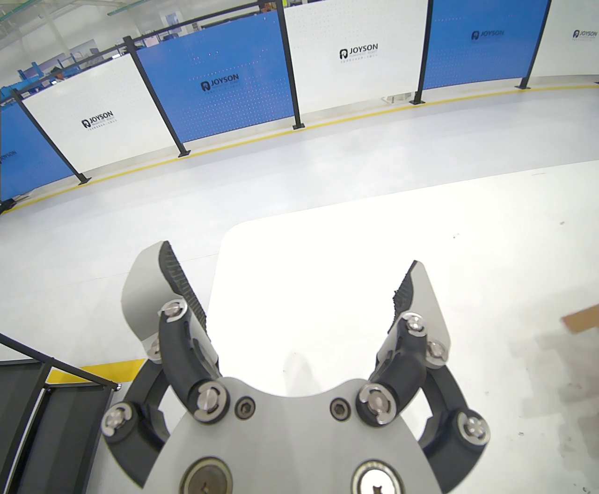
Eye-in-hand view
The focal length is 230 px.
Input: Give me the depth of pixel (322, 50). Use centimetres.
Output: About 213.6 cm from the camera.
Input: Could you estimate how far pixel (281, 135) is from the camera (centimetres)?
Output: Depth: 259.5 cm.
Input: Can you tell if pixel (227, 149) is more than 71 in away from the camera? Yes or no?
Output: Yes
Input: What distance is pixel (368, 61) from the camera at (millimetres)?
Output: 2230 mm.
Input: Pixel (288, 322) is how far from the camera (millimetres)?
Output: 294 mm from the camera.
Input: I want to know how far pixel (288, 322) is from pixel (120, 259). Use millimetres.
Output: Roughly 1815 mm.
